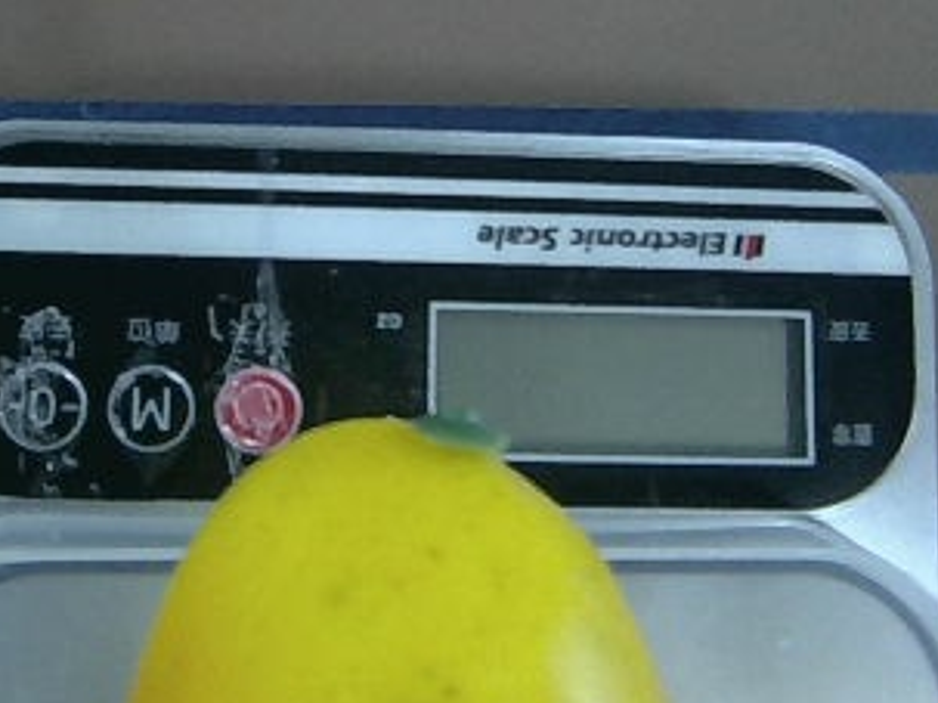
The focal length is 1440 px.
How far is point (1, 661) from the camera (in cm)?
17.7
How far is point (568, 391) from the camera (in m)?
0.20
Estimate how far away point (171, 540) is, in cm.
18.3
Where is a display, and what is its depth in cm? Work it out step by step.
Pixel: (574, 379)
Opposite edges: (430, 379), (808, 388)
Apparent size = sqrt((808 - 430)^2 + (388 - 379)^2) = 378 px
Real size: about 5.4 cm
Distance from the camera = focal length * real size / apparent size = 1440 * 5.4 / 378 = 20.6 cm
